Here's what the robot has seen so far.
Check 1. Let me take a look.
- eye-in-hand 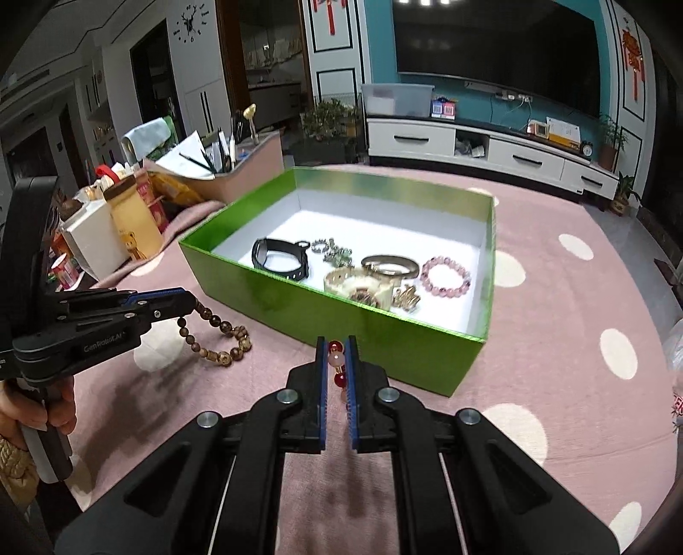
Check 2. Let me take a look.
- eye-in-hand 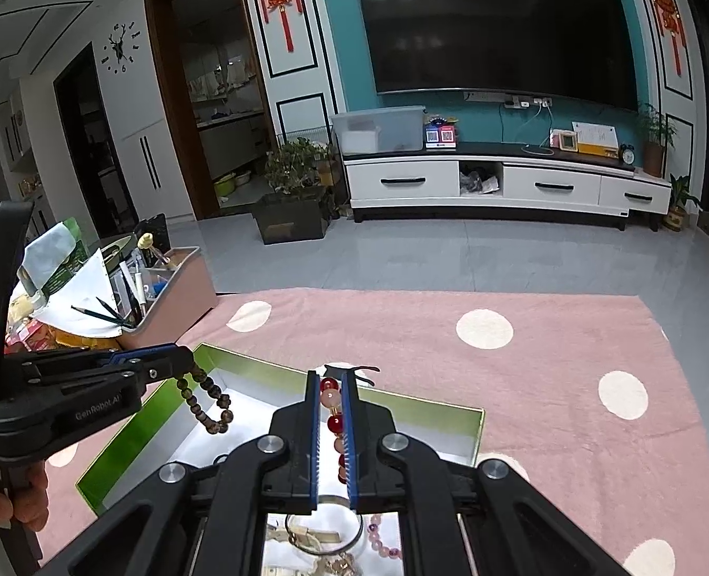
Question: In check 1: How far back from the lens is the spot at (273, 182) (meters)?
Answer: 0.33

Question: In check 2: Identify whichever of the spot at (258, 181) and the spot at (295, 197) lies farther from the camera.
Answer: spot at (258, 181)

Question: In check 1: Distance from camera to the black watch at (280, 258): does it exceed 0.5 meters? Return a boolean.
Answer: False

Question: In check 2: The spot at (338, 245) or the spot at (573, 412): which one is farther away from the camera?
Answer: spot at (338, 245)

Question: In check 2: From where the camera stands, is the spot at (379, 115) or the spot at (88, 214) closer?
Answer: spot at (379, 115)

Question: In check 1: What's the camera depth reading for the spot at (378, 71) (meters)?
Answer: 1.52

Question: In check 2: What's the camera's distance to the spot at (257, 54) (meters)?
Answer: 1.60

